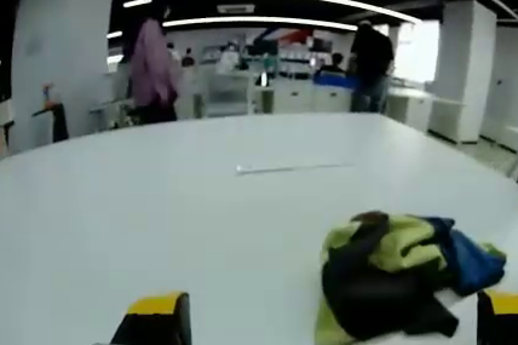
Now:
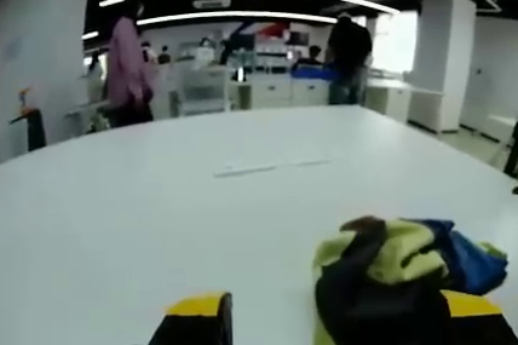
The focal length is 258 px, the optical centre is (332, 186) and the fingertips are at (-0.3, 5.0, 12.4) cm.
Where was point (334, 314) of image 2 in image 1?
[338, 294]
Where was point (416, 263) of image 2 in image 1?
[415, 253]
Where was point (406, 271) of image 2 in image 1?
[404, 260]
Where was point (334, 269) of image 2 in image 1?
[340, 254]
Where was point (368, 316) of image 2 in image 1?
[368, 298]
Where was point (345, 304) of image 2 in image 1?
[348, 286]
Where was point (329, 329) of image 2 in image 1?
[332, 308]
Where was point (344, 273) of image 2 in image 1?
[348, 258]
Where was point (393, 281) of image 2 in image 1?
[393, 268]
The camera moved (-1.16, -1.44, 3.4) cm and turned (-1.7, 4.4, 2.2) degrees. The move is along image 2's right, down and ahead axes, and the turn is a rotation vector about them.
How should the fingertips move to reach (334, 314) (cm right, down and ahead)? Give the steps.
Match in image 1: (338, 294)
Lens distortion: too large to triangulate
Depth ≈ 18.6 cm
Right of the camera ≈ 0.1 cm
Down from the camera ≈ 10.1 cm
From the fingertips = (right, down, depth) − fingertips = (0.1, 10.1, 18.6) − (-0.3, 5.0, 12.4) = (0.4, 5.1, 6.2) cm
Between the fingers? no
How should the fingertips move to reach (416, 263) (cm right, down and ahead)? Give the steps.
Match in image 1: (415, 253)
Lens distortion: small
Without the rotation = (415, 253) rotated by (1.7, -4.4, -2.2) degrees = (395, 241)
Shift in y = 241 − 263 = -22 px
Pixels from centre = 241 − 186 = 55 px
Depth = (focal length × move down − pixels from centre × move ahead) ÷ shift = (258 × (-1.44) − 55 × 3.4) ÷ (-22) = (-371.52 − 187) ÷ (-22) = -558.52 ÷ (-22) = 25.4 cm
Right of the camera ≈ 8.9 cm
Down from the camera ≈ 8.1 cm
From the fingertips = (right, down, depth) − fingertips = (8.9, 8.1, 25.4) − (-0.3, 5.0, 12.4) = (9.2, 3.1, 13.0) cm
Between the fingers? no
